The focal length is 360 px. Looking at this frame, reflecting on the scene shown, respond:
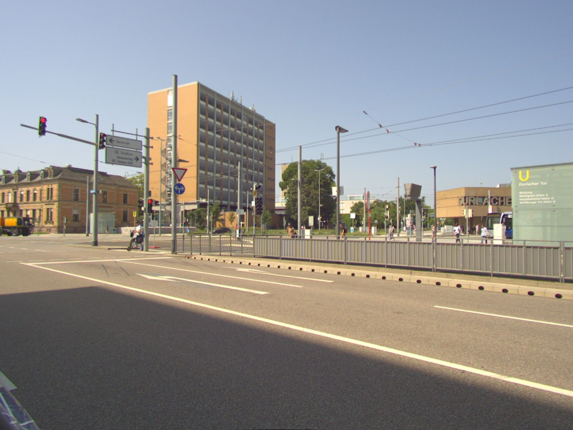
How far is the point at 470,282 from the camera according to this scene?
9059mm

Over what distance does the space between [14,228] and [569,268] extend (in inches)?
2771

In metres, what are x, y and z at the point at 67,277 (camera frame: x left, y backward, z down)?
(5.83, -9.41, 1.60)

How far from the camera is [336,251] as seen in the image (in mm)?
12063

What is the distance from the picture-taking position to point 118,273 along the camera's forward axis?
10286 mm

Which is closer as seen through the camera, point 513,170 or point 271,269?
point 271,269

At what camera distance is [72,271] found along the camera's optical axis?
1082 centimetres

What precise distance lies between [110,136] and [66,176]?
67058 millimetres

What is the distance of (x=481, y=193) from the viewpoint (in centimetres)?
5828

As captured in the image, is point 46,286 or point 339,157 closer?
point 46,286

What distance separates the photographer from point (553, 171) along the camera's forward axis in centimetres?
1733

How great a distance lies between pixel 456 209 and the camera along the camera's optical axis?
60.1 meters

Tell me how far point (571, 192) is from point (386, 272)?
1241 centimetres

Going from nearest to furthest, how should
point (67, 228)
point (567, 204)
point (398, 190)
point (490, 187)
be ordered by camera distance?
point (567, 204) → point (398, 190) → point (490, 187) → point (67, 228)

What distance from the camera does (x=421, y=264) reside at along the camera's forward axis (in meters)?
10.3

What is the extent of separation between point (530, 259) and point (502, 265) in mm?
615

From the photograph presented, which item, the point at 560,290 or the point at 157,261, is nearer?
the point at 560,290

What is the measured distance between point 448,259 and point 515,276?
157 cm

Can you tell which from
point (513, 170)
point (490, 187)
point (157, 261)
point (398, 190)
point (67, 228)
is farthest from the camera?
point (67, 228)

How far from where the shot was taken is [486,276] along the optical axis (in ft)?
30.1

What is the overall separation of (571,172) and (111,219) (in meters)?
74.3

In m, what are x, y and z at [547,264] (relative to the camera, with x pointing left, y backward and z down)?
(-6.13, -8.49, 1.13)

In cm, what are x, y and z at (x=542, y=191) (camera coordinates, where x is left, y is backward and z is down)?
(-1245, -1757, -109)
